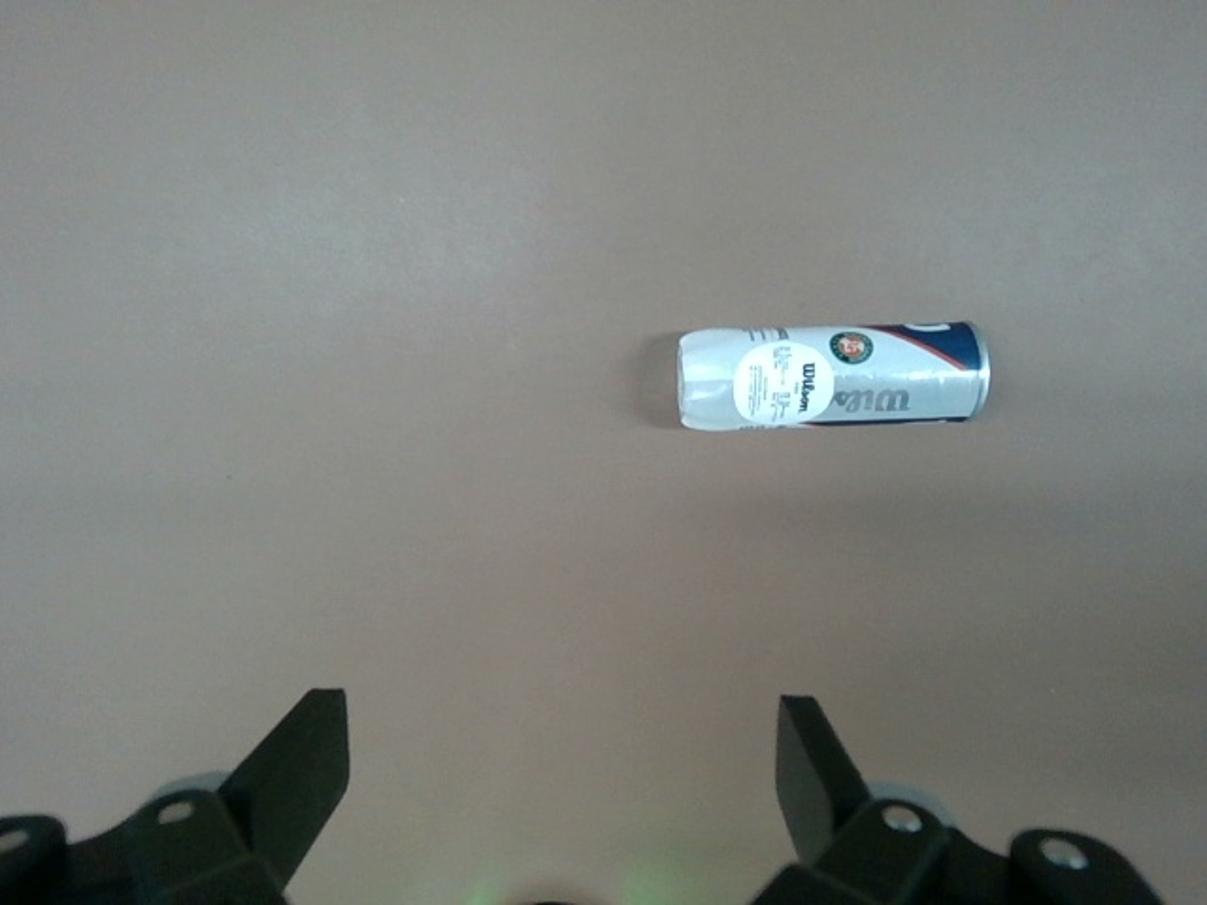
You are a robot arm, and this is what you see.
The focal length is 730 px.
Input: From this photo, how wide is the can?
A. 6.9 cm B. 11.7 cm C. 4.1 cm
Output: A
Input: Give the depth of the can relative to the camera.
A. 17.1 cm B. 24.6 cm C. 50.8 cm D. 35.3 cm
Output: C
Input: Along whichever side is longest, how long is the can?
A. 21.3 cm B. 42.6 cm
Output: A
